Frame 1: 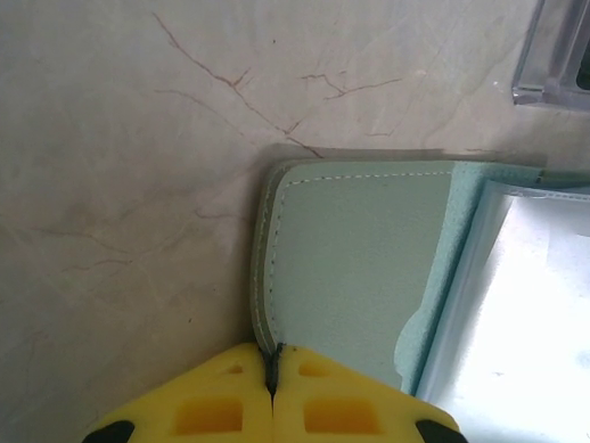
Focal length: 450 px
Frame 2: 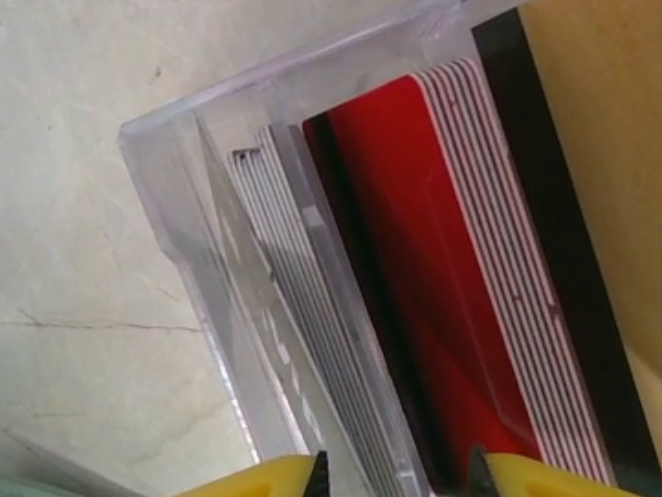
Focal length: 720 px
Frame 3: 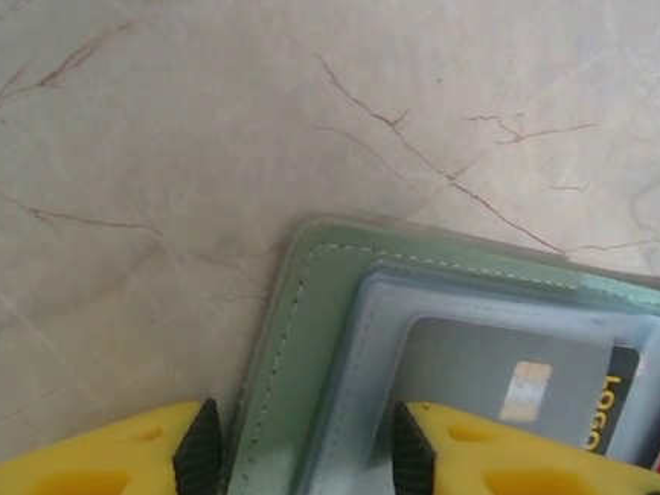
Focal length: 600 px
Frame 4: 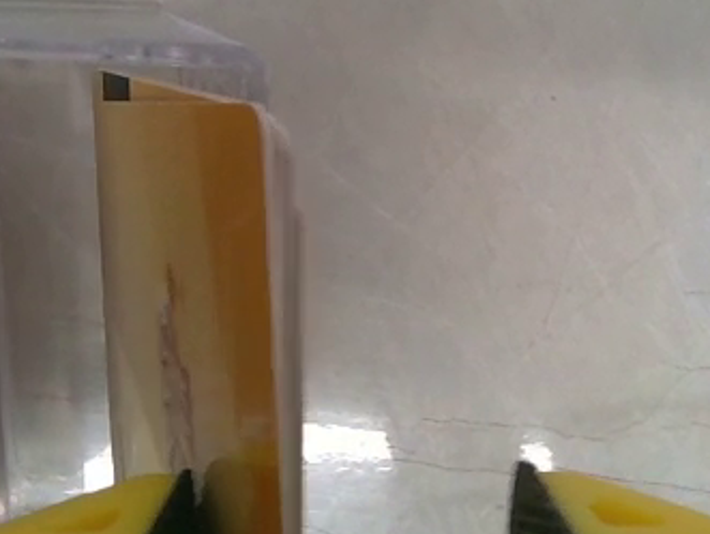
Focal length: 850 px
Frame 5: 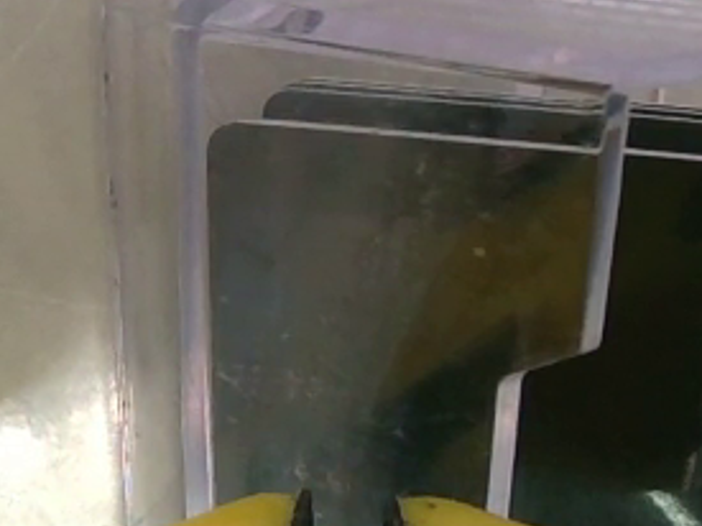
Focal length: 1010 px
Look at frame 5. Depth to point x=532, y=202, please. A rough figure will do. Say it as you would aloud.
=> Eighty-nine millimetres.
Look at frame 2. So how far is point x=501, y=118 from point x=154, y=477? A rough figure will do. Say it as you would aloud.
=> One hundred fifty-nine millimetres.
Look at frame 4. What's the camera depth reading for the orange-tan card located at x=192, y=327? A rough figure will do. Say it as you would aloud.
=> Eighty-nine millimetres.
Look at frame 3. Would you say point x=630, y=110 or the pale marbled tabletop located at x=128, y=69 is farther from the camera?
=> Point x=630, y=110.
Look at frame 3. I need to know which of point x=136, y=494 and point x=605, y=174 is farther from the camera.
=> Point x=605, y=174.
